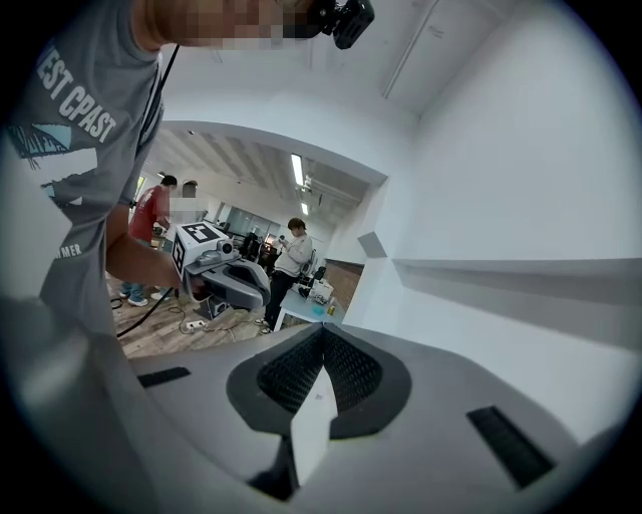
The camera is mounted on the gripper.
- Tell me how far into the scene the spot at (x=323, y=293) sits, measured from the camera. [cm] Roughly is fine. Say it as you would aloud.
- two hundred nine centimetres
- The spot at (x=378, y=142) vs the spot at (x=443, y=282): is the first one nearer the camera? Return a boolean.
- false
- Depth of the spot at (x=315, y=131) from the viewer, in cm? Roughly is fine. Say it as you would aloud.
- one hundred six centimetres
- Measured from the camera, is the spot at (x=417, y=276) farther than the spot at (x=304, y=140)? Return a boolean.
- false
- How far from the camera would you say the spot at (x=351, y=114) is, in cm? Roughly is fine. Say it as you would aloud.
- one hundred eight centimetres
- Find the distance between the spot at (x=323, y=293) and the spot at (x=304, y=140). [cm] Roughly is fine. Say it as you would aloud.
- one hundred eighty-one centimetres
- Based on this photo, what's the distance between the spot at (x=443, y=282) and the spot at (x=351, y=114), in cm? Roughly is fine. Say it as you would aloud.
- one hundred fifty-two centimetres
